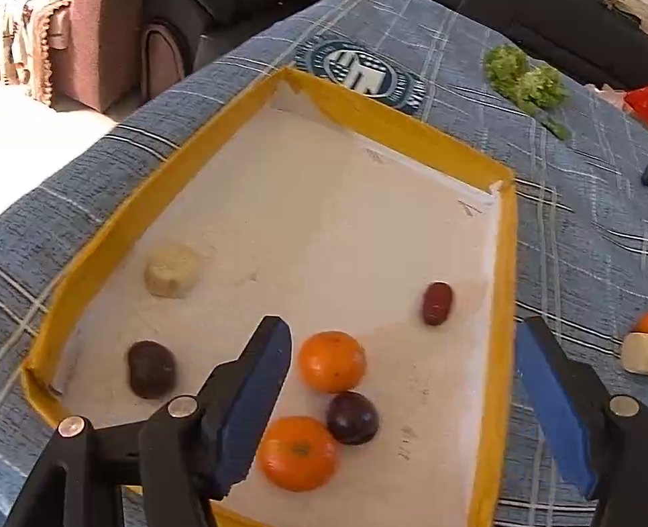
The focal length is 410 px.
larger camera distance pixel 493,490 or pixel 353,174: pixel 353,174
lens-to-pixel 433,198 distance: 337 millimetres
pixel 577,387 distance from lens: 73 millimetres
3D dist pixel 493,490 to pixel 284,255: 185 millimetres
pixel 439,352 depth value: 252 millimetres
